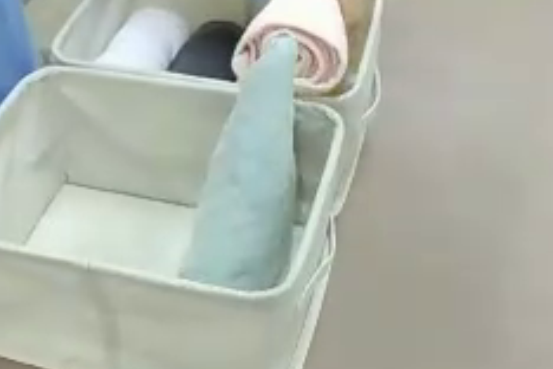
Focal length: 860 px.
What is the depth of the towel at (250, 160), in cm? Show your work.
Real size: about 6.6 cm
Edges: (215, 151), (297, 173)
Size in the image = sqrt((297 - 215)^2 + (173 - 151)^2) = 85 px
Distance from the camera = focal length * real size / size in the image = 860 * 6.6 / 85 = 66.8 cm
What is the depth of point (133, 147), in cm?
77.4
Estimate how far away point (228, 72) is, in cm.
82.7
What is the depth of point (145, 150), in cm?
77.2
